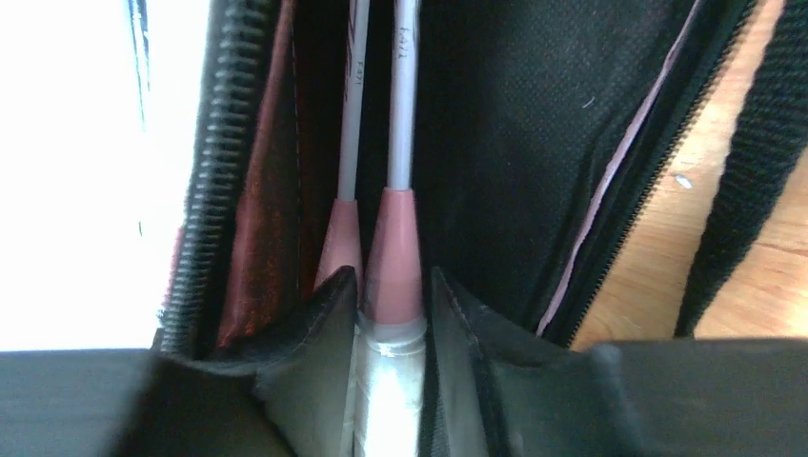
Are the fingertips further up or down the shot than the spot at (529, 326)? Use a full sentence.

The fingertips are further up in the shot.

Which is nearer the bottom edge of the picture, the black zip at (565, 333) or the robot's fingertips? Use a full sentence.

The black zip at (565, 333) is nearer the bottom of the picture than the robot's fingertips.

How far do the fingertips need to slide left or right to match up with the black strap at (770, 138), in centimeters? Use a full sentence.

The left/right gap between the gripper fingers and the black strap at (770, 138) measures 8 centimeters to the right.

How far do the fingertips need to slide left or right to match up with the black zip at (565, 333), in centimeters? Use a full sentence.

The left/right gap between the gripper fingers and the black zip at (565, 333) measures 5 centimeters to the right.

